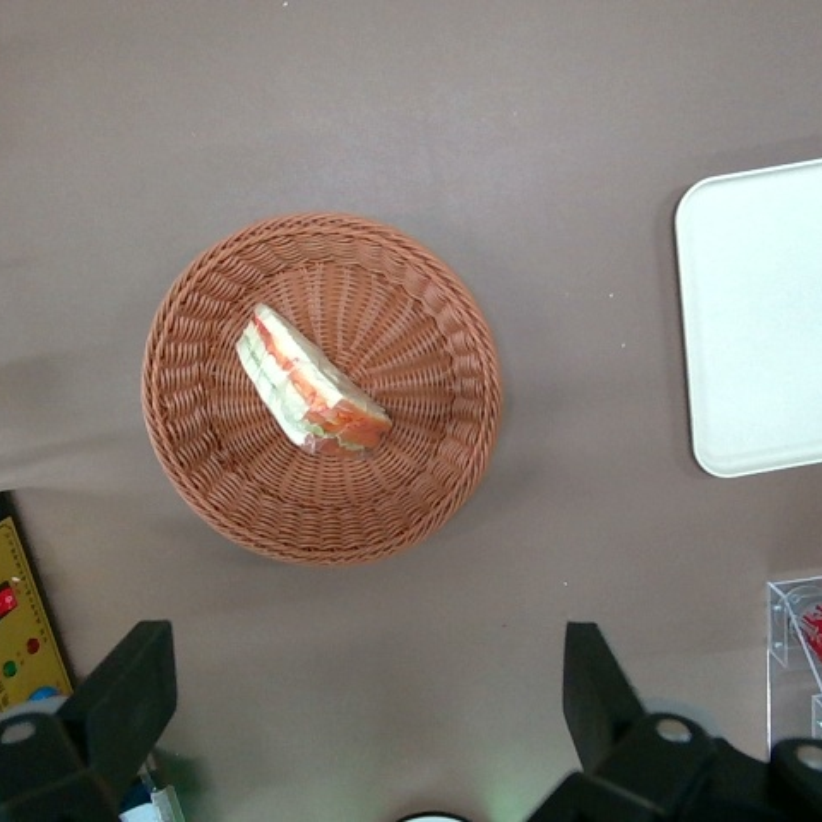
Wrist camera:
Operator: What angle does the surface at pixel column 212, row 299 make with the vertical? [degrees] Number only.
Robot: 36
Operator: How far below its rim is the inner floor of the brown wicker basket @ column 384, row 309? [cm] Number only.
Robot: 4.5
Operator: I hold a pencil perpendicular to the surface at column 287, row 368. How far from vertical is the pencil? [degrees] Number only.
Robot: 51
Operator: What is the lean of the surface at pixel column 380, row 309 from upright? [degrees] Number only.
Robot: 88
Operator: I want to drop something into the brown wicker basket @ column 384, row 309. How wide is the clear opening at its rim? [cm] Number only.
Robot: 27.4
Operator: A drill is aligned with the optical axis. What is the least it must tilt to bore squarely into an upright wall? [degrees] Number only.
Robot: 78
